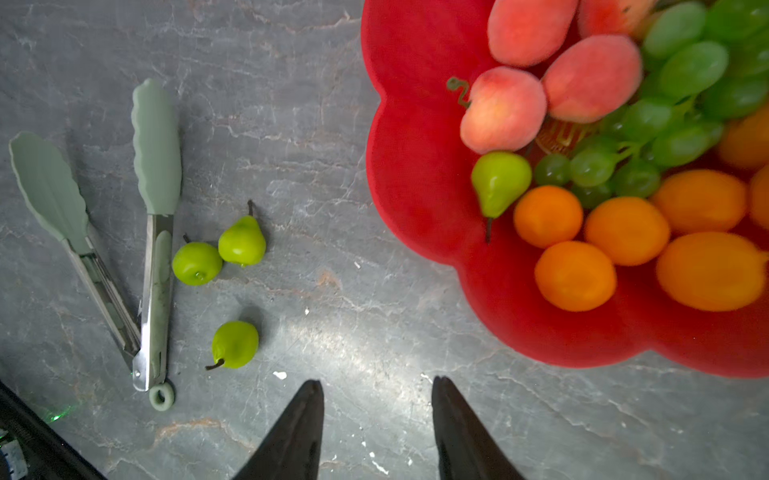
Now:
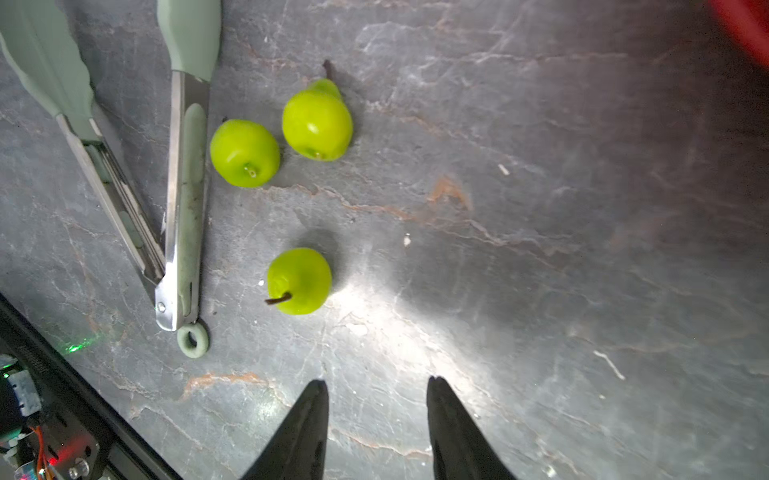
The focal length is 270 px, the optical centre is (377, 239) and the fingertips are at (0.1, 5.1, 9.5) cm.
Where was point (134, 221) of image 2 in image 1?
[117, 309]
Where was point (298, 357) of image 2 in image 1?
[241, 400]
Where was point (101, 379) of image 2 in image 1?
[82, 440]
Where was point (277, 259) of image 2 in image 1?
[219, 332]
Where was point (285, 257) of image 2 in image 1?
[225, 331]
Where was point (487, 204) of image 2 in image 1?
[350, 286]
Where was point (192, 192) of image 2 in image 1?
[161, 288]
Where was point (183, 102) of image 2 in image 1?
[154, 232]
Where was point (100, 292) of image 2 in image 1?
[85, 365]
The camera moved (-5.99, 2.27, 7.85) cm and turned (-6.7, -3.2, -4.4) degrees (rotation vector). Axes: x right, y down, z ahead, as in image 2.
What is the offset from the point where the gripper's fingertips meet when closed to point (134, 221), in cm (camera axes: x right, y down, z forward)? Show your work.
Same point in image 1: (117, 309)
Lens distortion: small, but non-square pixels can throw off triangulation
Depth by eye ≈ 17.2 cm
Right of the camera = (x − centre x) × depth / focal length = (134 − 377) × 17.2 / 270 = -15.5 cm
Down from the camera = (y − centre y) × depth / focal length = (221 − 239) × 17.2 / 270 = -1.1 cm
Offset = (right, down, depth) − fingertips = (-15.5, -1.1, 17.2) − (0.1, 5.1, 9.5) = (-15.6, -6.2, 7.7) cm
Would closing now pinch that exact spot? no
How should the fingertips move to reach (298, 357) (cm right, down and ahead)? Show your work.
Same point in image 1: (241, 400)
Lens distortion: small
With the camera's turn undone = (241, 400) rotated by (6.7, 3.2, 4.4) degrees = (257, 347)
Shift in x = 257 − 298 = -41 px
Pixels from centre = 257 − 377 = -120 px
Depth = (focal length × move right − pixels from centre × move ahead) / shift = (270 × (-5.99) − (-120) × 7.85) / (-41) = (-1617.3 − (-942)) / (-41) = -675.3 / (-41) = 16.5 cm
Right of the camera ≈ -4.8 cm
Down from the camera ≈ 6.7 cm
Offset = (right, down, depth) − fingertips = (-4.8, 6.7, 16.5) − (0.1, 5.1, 9.5) = (-4.9, 1.6, 7.0) cm
Would closing now pinch that exact spot? no
